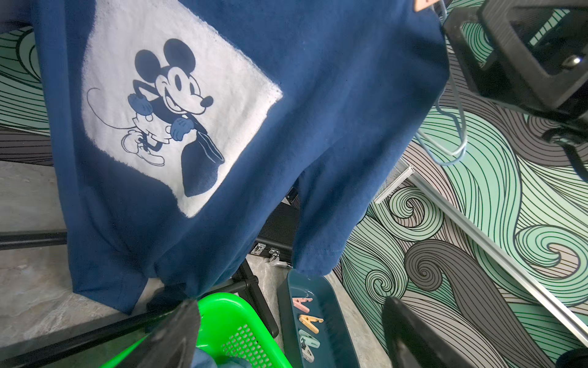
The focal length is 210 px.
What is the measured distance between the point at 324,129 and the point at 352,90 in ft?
0.141

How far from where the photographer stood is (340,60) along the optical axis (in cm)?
18.9

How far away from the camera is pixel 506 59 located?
14.0 centimetres

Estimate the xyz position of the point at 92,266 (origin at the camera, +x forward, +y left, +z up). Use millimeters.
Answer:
(306, 293, -109)

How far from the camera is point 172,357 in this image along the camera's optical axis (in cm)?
7.2

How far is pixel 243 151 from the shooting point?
0.224 m

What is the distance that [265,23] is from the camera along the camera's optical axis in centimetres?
17.8

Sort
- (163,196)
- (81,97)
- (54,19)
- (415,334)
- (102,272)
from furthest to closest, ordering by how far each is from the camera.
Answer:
(102,272), (163,196), (81,97), (54,19), (415,334)

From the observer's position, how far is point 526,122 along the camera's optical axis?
55.1 centimetres

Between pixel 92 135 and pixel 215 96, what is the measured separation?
0.487ft

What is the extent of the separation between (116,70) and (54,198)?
36.4 cm

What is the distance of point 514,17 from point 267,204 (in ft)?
0.795

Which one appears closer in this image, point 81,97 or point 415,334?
point 415,334

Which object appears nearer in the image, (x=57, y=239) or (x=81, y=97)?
(x=81, y=97)

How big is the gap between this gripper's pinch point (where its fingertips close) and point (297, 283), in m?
0.534

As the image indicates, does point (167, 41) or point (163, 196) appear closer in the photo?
point (167, 41)

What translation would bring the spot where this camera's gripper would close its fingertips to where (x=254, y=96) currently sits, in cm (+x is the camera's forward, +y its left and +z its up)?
(10.7, 3.6, 13.5)

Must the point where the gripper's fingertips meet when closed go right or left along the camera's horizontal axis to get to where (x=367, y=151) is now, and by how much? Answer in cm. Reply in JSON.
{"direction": "right", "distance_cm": 8.5}

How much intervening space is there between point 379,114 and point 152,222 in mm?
312

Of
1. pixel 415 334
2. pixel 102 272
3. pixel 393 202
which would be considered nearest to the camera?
pixel 415 334

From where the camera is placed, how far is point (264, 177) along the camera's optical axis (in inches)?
9.35

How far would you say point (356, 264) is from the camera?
81.9 cm

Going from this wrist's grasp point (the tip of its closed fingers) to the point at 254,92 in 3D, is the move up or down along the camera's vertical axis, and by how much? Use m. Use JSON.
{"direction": "up", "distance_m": 0.137}

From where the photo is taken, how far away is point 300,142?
0.222m

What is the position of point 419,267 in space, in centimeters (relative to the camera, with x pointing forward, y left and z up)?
(68.2, -42.9, -24.5)

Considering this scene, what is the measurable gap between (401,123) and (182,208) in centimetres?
27.0

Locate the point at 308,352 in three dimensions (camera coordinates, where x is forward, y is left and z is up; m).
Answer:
(0.461, -0.041, -0.344)
